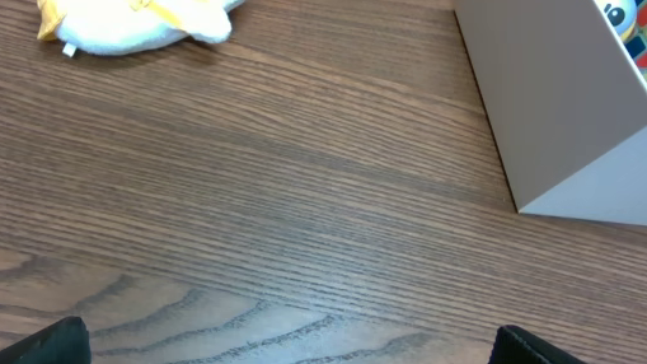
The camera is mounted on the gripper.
### Checking: how far is the surface at <112, 331> from my camera right now? In cm, please.
The z-distance from the camera to the surface at <112, 331> is 15.8 cm.

### Is the separation between the surface at <329, 157> and the camera under 18 cm?
No.

### Tell me how far into the scene the surface at <113, 155> sits, measured from the camera. In cm, please.
Looking through the camera, the surface at <113, 155> is about 19.8 cm away.

### How far off is the surface at <603, 96> from whoever took this picture? In cm, please.
The camera is separated from the surface at <603, 96> by 20.9 cm.

